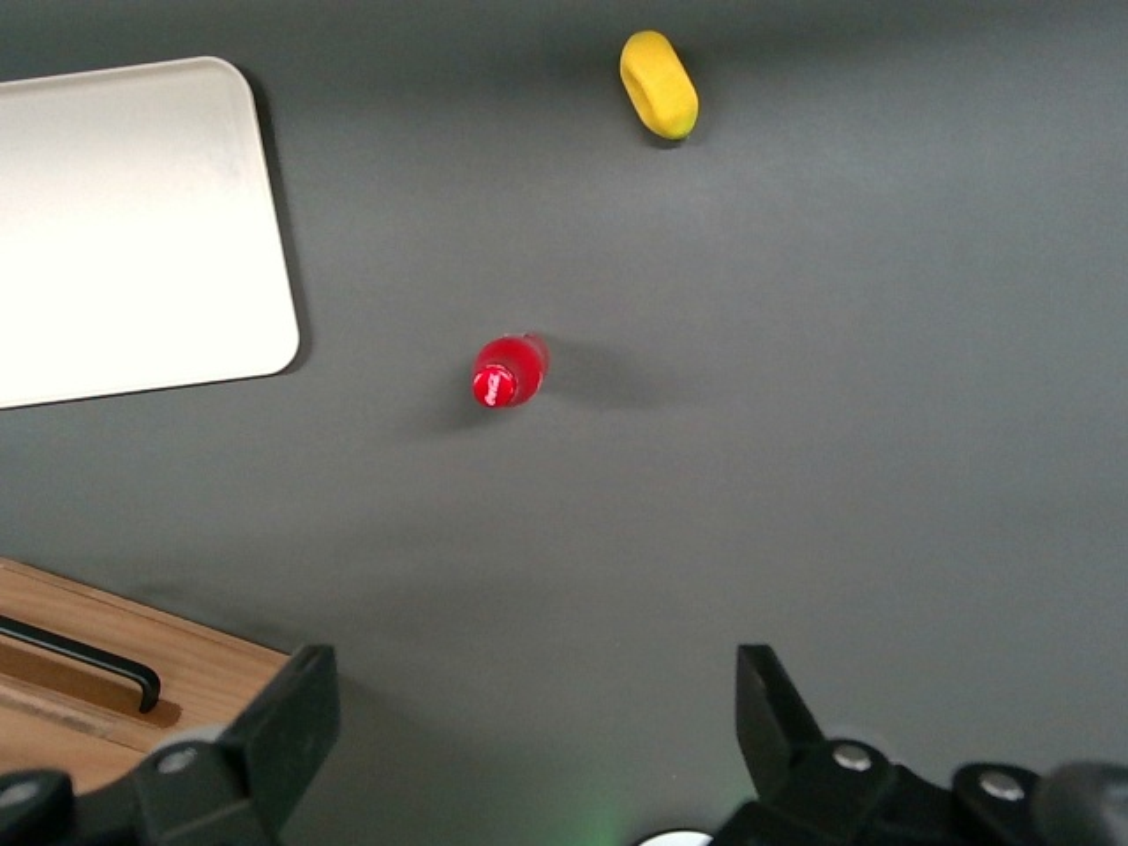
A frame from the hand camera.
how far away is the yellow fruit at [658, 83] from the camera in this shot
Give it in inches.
approx. 20.5 inches

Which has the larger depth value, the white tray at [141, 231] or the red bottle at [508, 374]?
the white tray

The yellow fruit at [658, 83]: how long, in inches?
approx. 3.5 inches

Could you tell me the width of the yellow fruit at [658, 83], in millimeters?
approx. 51 millimeters

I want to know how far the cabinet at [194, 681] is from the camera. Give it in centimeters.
approx. 60.3 centimeters

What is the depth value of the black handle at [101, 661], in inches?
approx. 22.1 inches

